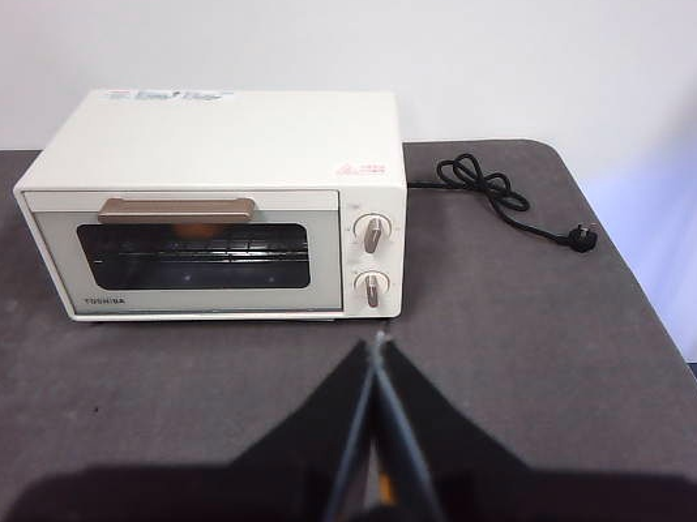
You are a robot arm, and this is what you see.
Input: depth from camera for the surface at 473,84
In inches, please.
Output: roughly 37.7 inches
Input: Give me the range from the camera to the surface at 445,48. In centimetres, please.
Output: roughly 91.4 centimetres
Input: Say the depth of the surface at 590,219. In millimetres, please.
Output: roughly 850 millimetres
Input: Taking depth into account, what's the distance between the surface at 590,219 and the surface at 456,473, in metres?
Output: roughly 0.853 metres
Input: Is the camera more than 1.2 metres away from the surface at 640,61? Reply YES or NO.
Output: NO
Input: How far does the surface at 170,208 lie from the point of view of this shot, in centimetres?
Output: roughly 54.9 centimetres
